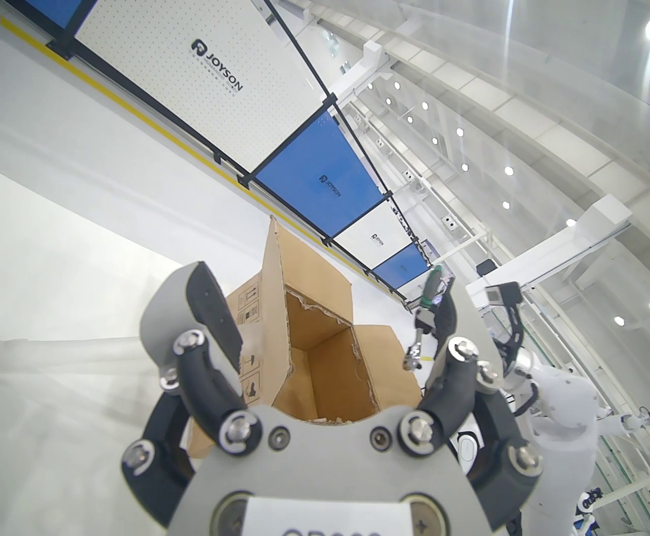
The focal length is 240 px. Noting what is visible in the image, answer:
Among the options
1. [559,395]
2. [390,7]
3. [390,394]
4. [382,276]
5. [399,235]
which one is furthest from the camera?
[390,7]

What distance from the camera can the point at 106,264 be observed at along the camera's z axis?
0.368 meters

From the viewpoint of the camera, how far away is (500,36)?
4019 millimetres

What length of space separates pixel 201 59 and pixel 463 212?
6.710 meters

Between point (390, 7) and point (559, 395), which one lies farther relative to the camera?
point (390, 7)

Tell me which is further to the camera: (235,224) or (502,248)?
(502,248)

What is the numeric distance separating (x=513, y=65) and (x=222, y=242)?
6.226 metres

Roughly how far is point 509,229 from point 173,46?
23.822 feet

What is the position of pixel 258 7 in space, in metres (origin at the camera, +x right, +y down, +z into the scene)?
(-0.492, -1.776, 1.525)

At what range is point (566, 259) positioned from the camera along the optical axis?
15.411 feet

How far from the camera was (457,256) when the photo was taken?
6.219m

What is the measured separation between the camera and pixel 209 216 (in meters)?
1.640

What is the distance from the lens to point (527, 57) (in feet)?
12.807

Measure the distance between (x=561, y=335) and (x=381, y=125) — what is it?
7.207 meters

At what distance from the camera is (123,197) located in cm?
116.3

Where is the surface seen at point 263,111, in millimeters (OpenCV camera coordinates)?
(-548, -1288, 1951)

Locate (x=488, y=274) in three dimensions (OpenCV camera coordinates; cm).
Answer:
(360.3, 15.2, 543.7)

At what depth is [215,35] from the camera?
149.4cm

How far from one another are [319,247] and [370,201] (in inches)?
35.07

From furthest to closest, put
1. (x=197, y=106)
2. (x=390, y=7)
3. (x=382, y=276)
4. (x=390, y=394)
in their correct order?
1. (x=390, y=7)
2. (x=382, y=276)
3. (x=197, y=106)
4. (x=390, y=394)

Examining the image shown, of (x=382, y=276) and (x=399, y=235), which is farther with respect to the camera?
(x=382, y=276)

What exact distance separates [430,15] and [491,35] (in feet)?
5.037

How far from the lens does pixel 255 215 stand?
2.204 metres
